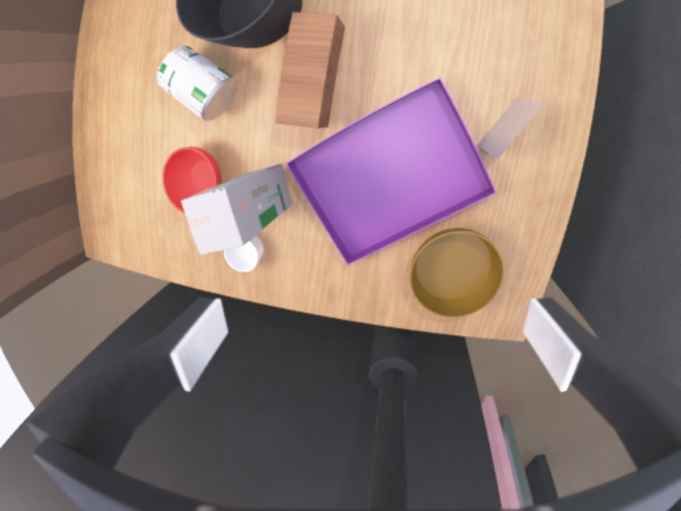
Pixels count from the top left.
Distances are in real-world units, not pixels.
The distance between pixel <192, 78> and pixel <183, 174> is 17.1 cm.
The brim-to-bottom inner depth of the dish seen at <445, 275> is 3.7 cm.
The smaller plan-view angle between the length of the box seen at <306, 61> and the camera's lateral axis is 83 deg.
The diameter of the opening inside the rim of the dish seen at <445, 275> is 13.6 cm.
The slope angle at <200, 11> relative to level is 86 deg.
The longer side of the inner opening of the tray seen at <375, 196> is 23.3 cm.
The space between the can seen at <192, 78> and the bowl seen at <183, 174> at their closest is 4.3 cm.
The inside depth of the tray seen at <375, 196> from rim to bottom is 2.9 cm.
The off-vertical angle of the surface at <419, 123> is 90 deg.
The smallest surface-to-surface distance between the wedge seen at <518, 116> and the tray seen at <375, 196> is 0.7 cm.
